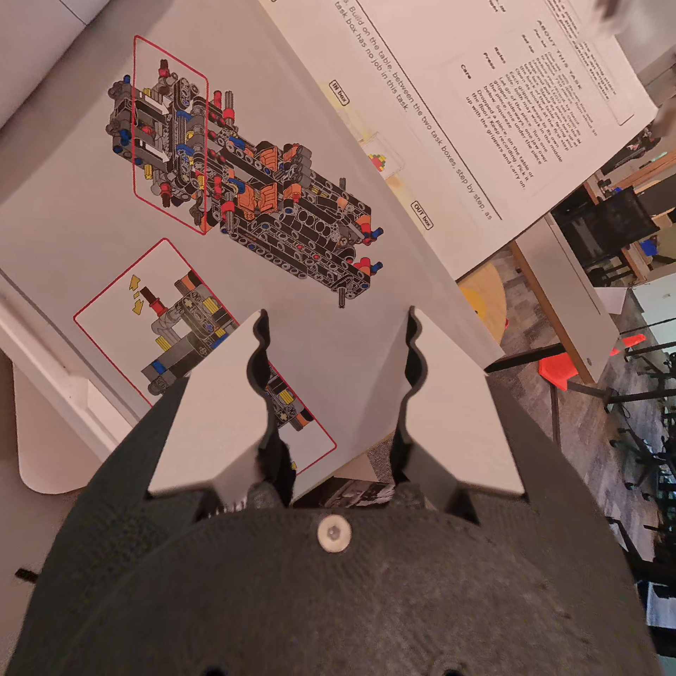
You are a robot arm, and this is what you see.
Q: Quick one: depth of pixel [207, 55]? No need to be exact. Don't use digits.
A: Thirteen centimetres.
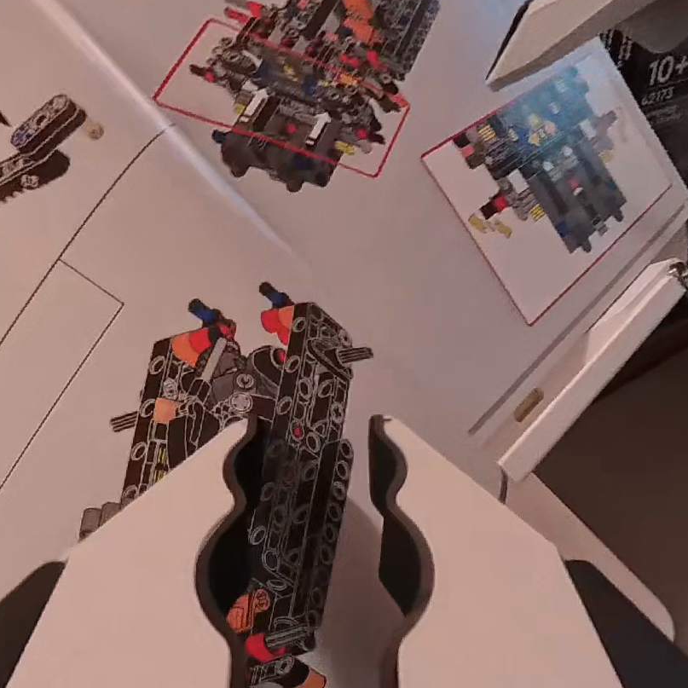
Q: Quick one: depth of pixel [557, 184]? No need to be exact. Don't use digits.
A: Thirty centimetres.
